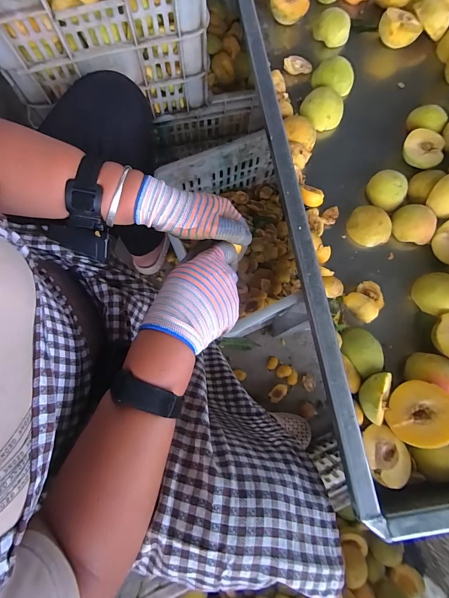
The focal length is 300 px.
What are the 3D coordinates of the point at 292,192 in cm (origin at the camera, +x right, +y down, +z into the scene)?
(8.4, -13.4, 37.4)

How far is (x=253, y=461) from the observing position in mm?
307

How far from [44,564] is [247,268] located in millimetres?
506

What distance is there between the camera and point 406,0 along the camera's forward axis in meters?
0.494

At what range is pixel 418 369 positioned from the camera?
0.356 m

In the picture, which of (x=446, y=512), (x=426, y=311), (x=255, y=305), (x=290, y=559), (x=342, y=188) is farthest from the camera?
(x=255, y=305)

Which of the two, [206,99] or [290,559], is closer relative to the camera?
[290,559]

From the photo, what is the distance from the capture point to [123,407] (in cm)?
26.6

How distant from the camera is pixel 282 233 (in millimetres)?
712

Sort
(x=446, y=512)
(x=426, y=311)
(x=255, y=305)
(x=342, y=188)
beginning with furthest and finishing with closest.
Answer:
(x=255, y=305), (x=342, y=188), (x=426, y=311), (x=446, y=512)

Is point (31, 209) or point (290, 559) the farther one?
point (31, 209)

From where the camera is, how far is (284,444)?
36.0 centimetres

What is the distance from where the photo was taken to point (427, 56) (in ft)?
1.706

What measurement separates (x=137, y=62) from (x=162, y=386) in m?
0.530

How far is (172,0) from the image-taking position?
41.7cm

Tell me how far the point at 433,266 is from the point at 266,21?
0.490 m

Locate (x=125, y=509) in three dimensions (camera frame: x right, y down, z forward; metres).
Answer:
(-0.078, 0.164, 0.234)

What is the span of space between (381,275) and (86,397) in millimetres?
398

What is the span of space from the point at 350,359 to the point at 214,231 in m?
0.219

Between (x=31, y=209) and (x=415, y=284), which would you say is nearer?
(x=31, y=209)

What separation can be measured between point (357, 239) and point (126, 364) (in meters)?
0.339

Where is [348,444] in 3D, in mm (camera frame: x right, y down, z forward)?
(124, 146, 307)

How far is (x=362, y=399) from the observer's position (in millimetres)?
337
